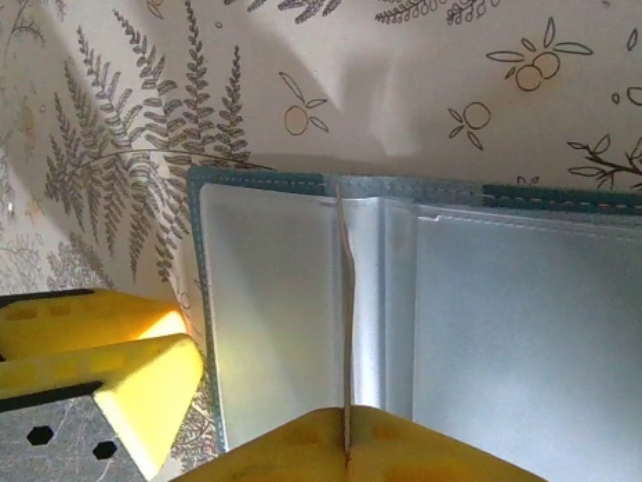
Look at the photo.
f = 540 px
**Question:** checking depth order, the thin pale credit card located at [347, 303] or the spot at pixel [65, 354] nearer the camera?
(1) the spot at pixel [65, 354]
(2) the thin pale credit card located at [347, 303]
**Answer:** (2)

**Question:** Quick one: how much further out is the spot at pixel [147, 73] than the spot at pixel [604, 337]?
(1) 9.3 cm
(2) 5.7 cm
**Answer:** (1)

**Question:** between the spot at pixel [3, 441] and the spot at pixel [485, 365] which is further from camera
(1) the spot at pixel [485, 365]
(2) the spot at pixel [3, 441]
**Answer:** (2)

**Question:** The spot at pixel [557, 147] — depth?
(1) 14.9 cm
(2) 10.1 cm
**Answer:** (2)

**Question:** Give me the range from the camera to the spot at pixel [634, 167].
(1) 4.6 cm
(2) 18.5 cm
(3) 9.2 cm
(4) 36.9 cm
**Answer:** (3)

